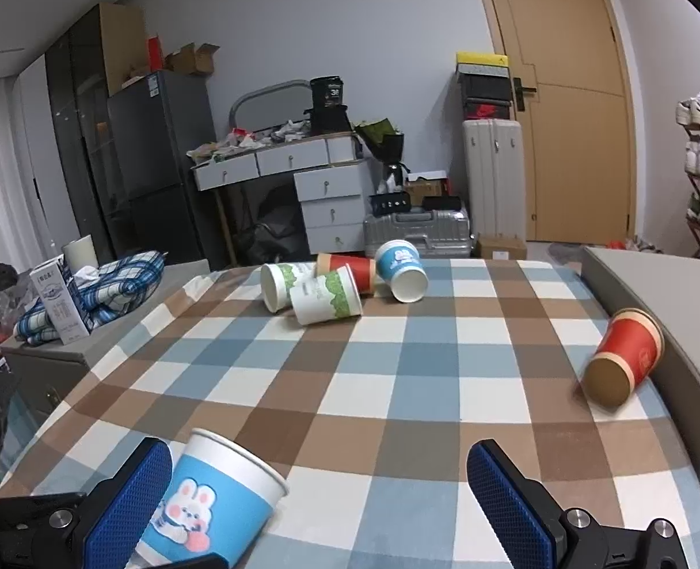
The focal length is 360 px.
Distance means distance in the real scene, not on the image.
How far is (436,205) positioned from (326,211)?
0.583m

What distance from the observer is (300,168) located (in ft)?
5.688

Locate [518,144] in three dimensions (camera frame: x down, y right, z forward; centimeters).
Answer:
(-66.5, 77.5, 141.6)

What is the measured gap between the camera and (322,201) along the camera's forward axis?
1786 millimetres

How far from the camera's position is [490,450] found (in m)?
0.093

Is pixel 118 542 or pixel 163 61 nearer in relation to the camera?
pixel 118 542

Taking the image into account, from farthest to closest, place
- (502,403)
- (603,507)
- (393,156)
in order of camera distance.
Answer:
(393,156) > (502,403) > (603,507)

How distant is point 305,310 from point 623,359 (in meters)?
0.352

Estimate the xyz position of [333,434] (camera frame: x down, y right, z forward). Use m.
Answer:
(0.121, -0.012, 0.270)

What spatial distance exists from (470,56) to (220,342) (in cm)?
171.5

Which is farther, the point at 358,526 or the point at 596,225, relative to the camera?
the point at 596,225

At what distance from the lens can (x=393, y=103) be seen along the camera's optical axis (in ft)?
6.240

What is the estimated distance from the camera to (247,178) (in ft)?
5.873

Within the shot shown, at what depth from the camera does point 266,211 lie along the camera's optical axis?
2230 millimetres

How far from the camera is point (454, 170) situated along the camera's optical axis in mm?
1993

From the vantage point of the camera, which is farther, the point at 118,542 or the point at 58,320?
the point at 58,320

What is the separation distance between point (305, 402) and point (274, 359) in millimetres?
91

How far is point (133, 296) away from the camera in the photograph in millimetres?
464

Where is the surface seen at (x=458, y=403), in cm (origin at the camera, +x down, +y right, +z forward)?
(10.0, 9.6, 28.7)

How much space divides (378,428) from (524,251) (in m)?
1.435

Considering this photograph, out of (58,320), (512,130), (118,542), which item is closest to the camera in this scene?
(118,542)

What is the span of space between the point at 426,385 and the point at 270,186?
2116mm

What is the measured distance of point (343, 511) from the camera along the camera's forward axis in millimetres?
200
